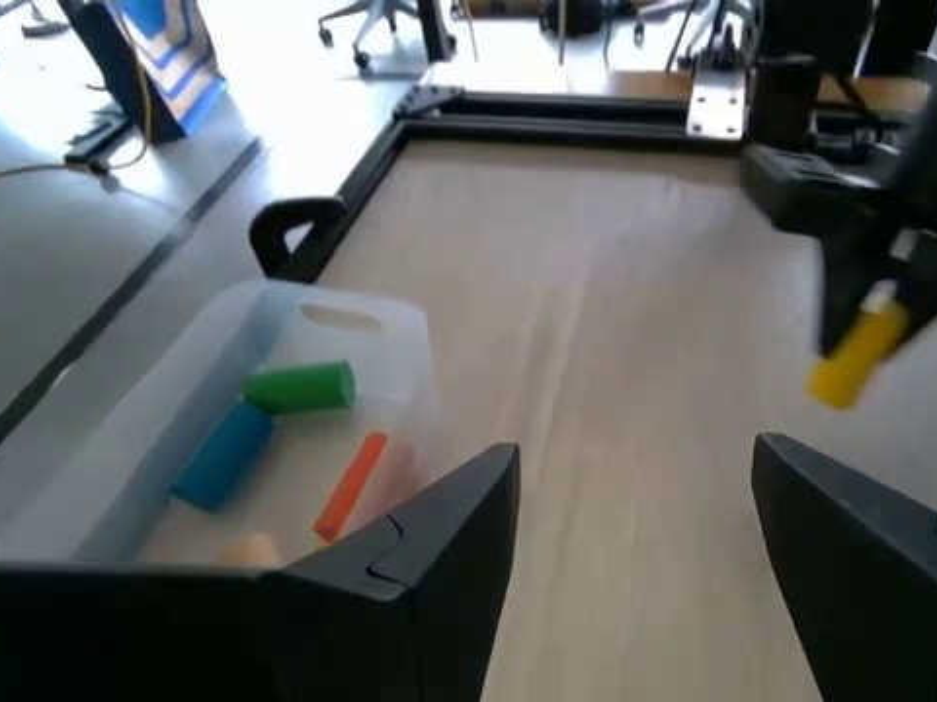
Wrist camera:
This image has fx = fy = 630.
Operator: Give your best guess for how wide the blue block at pixel x=221, y=465 is.
A: 1.5 centimetres
B: 0.4 centimetres
C: 0.8 centimetres
D: 3.0 centimetres
Robot: D
Operator: What does the blue block at pixel x=221, y=465 measure lengthwise?
A: 6.3 centimetres
B: 13.1 centimetres
Robot: A
Operator: For this image, determine the depth of the blue block at pixel x=221, y=465.
A: 3.6 centimetres
B: 16.7 centimetres
C: 35.8 centimetres
D: 7.7 centimetres
Robot: C
